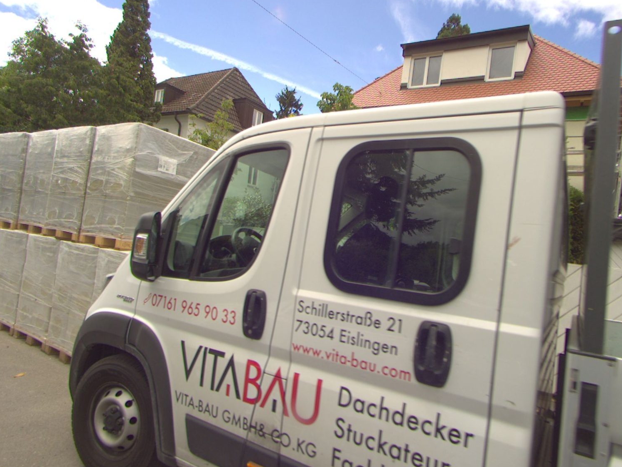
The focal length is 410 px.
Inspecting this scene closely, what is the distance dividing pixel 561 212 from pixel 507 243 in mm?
188

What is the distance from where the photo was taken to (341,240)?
186 centimetres

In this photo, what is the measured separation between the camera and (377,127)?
1773 millimetres

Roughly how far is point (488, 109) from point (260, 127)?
46.6 inches

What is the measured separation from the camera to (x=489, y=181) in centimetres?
131

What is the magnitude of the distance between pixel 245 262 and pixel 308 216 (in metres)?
0.41

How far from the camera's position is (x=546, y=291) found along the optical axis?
1.31 metres

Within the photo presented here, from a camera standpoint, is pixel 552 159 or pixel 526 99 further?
pixel 526 99

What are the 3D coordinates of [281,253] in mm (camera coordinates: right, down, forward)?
(-139, 87, 1895)

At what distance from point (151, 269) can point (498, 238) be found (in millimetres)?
1698

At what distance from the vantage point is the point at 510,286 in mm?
1189

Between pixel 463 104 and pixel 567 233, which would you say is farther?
pixel 463 104

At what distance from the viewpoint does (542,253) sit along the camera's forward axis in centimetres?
135

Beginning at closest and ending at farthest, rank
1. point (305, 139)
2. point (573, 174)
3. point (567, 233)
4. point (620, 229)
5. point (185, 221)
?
point (620, 229), point (567, 233), point (573, 174), point (305, 139), point (185, 221)

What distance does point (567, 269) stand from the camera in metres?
1.43

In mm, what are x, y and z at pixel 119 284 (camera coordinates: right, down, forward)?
(-1765, 453, 3859)

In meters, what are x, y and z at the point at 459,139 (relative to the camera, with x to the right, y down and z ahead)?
(0.55, -0.33, 1.50)

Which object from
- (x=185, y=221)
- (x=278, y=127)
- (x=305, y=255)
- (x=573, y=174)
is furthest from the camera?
(x=185, y=221)

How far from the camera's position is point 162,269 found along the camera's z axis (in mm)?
2371

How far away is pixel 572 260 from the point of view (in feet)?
4.60

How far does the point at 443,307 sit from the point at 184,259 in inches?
81.8

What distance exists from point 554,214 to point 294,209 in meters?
1.09

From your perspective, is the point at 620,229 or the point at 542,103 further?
the point at 542,103
